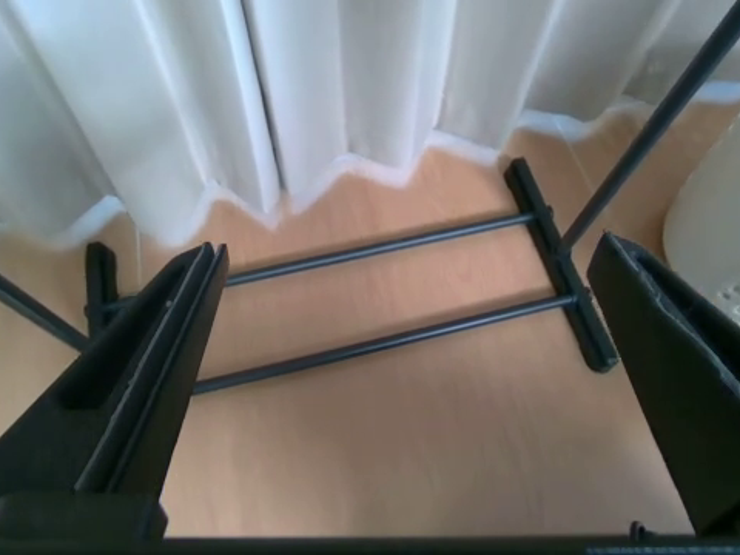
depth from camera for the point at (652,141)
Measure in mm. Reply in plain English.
The range from the camera to the point at (652,141) is 565 mm.

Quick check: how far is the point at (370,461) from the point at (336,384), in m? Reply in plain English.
The distance separating the point at (370,461) and the point at (336,384) is roughly 0.126 m.

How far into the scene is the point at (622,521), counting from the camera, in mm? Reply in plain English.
Measured from the camera, the point at (622,521) is 696 mm away.

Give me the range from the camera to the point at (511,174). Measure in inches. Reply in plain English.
The point at (511,174) sits 37.5 in from the camera.

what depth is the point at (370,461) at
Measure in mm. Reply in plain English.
The camera is separated from the point at (370,461) by 732 mm.

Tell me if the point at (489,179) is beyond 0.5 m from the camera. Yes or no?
Yes

